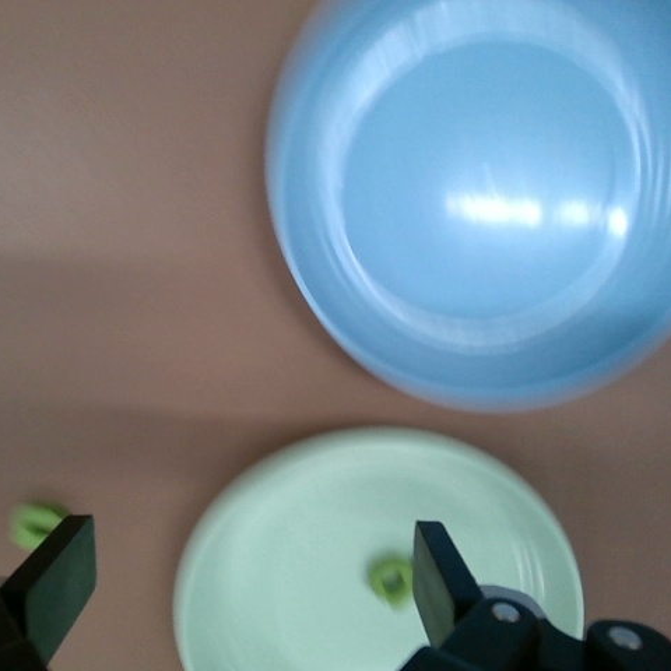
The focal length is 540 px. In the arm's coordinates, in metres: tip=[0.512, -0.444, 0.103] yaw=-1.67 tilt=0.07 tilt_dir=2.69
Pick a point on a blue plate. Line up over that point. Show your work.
Blue plate: at (501, 182)
Spot straight below the gripper: (273, 435)
Gap right in the image ~ 0.105 m
Gap up in the image ~ 0.119 m
Image right, in the arm's axes = (cos(yaw), sin(yaw)) = (cos(-1.67), sin(-1.67)) = (-0.099, -0.995)
Image up, in the arm's axes = (-sin(yaw), cos(yaw)) = (0.995, -0.099)
Move = gap right * image right + gap up * image up = 0.105 * (-0.099, -0.995) + 0.119 * (0.995, -0.099) = (0.108, -0.116) m
New position = tip + move = (0.512, -0.444) + (0.108, -0.116) = (0.620, -0.560) m
Length of the move = sqrt(0.108**2 + (-0.116)**2) = 0.158 m
Lined up already (within 0.02 m)? 0.158 >= 0.02, so no
